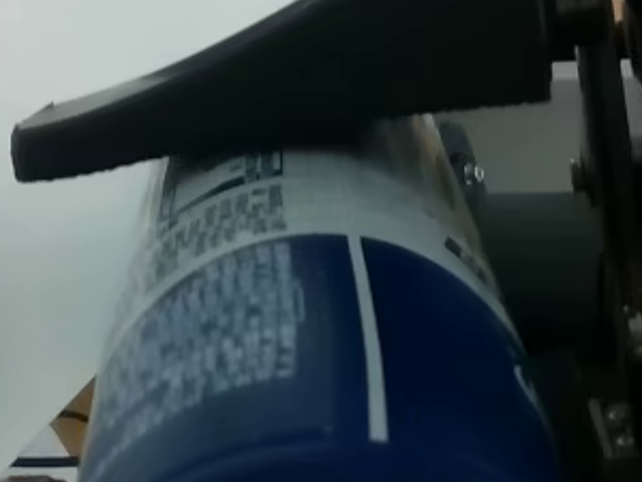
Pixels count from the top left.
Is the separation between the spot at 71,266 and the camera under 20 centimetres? no
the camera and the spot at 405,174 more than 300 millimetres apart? no
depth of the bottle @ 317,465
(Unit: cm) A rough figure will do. 9 centimetres
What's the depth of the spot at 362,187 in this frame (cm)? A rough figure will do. 13 centimetres
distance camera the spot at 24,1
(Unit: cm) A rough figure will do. 43 centimetres
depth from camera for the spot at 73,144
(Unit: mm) 150 millimetres
